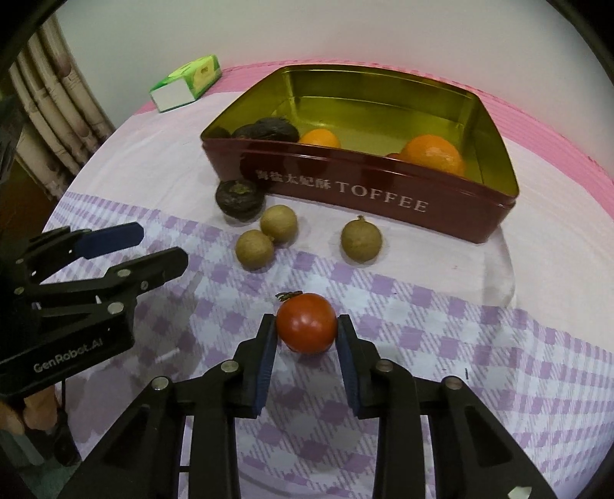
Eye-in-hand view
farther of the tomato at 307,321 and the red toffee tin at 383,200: the red toffee tin
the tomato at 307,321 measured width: 3.0 cm
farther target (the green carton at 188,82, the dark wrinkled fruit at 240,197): the green carton
